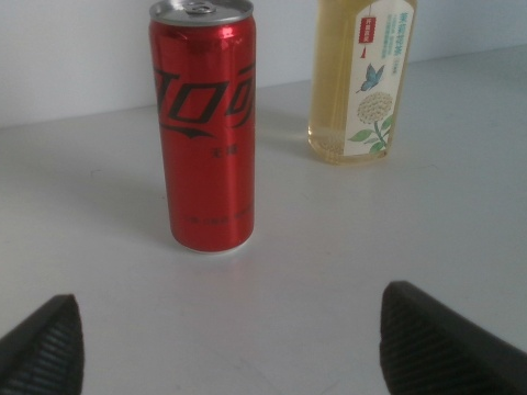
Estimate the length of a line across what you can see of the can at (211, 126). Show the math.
Real size ≈ 5.3 cm
Opposite edges: (159, 126), (254, 126)
Apparent size = 254 − 159 = 95 px
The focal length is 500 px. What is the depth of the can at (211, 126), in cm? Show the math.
Depth = focal length × real size / apparent size = 500 × 5.3 / 95 = 27.9 cm
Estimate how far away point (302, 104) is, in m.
0.541
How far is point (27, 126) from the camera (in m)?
0.512
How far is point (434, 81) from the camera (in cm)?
57.7
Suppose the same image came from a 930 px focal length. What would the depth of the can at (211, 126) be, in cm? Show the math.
Depth = focal length × real size / apparent size = 930 × 5.3 / 95 = 51.9 cm
